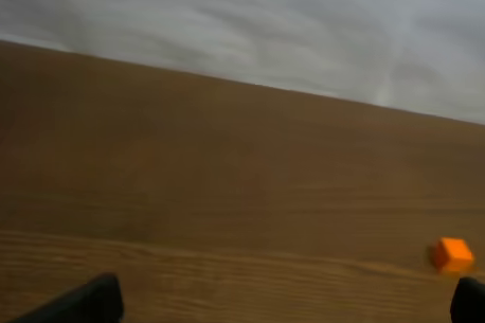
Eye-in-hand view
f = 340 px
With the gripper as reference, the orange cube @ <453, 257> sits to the right.
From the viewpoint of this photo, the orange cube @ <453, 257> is 34 cm away.
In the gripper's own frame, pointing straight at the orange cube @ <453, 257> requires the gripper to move down.
